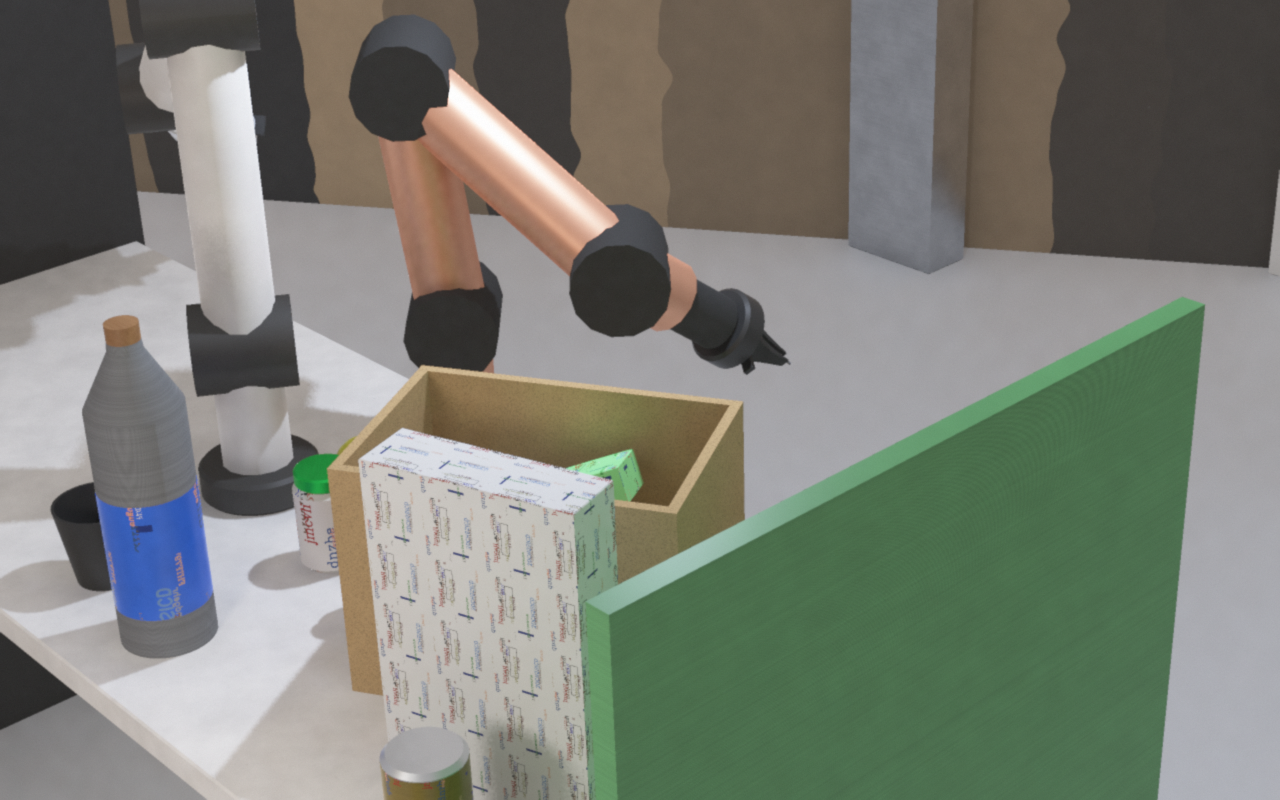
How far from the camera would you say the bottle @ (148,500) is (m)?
1.82

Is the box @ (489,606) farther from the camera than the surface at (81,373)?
No

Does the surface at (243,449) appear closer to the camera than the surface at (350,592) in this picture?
No

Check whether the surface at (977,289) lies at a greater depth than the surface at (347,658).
Yes

